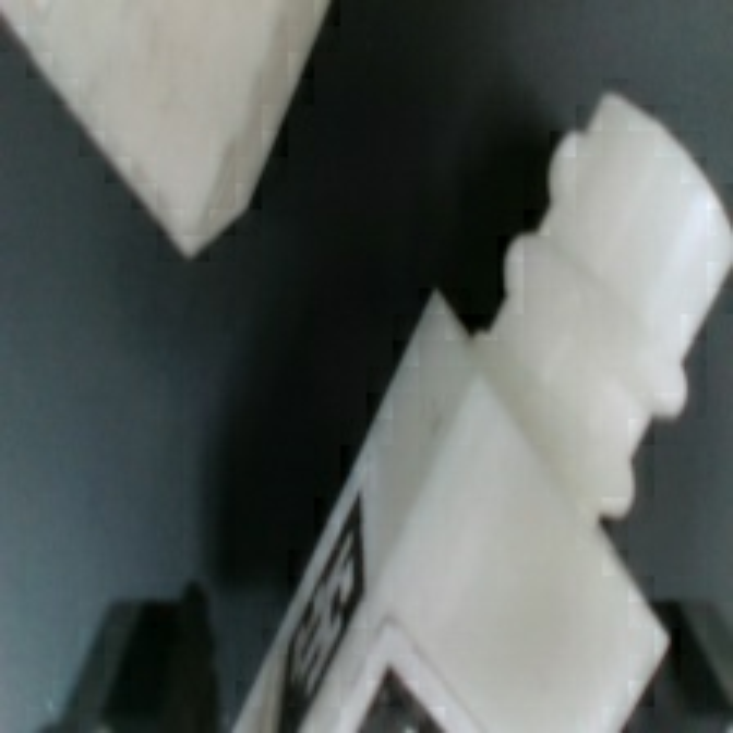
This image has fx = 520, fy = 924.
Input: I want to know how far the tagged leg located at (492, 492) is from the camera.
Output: 2.3 inches.
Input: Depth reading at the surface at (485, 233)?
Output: 3.3 inches.
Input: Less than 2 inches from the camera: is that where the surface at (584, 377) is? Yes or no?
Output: No.
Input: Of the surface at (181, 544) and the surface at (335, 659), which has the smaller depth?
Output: The surface at (335, 659).
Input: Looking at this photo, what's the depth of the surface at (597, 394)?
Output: 2.5 inches.
